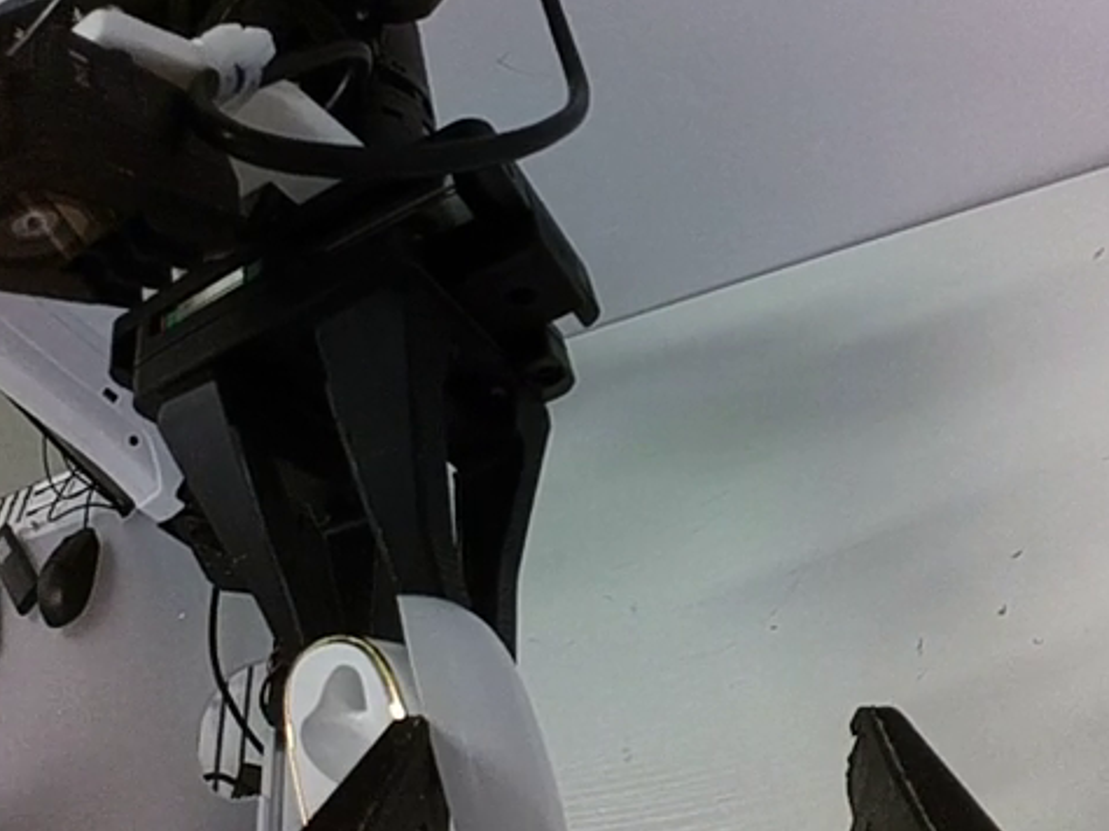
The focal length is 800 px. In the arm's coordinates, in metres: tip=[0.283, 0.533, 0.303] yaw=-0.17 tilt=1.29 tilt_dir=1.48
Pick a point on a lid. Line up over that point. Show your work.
Lid: pixel (493, 762)
Spot straight below the gripper: below the image
Error right in the image ≈ -0.019 m
Error up in the image ≈ 0.000 m
Image right, in the arm's axes = (cos(yaw), sin(yaw)) = (cos(-0.17), sin(-0.17)) = (0.986, -0.169)
Image up, in the arm's axes = (-sin(yaw), cos(yaw)) = (0.169, 0.986)
Move = error right × image right + error up × image up = -0.019 × (0.986, -0.169) + 0.000 × (0.169, 0.986) = (-0.019, 0.003) m
New position = tip + move = (0.283, 0.533) + (-0.019, 0.003) = (0.264, 0.536) m
Length of the move = √((-0.019)² + 0.003²) = 0.019 m
Lined up to begin with (within 0.02 m)? 0.019 < 0.02, so yes
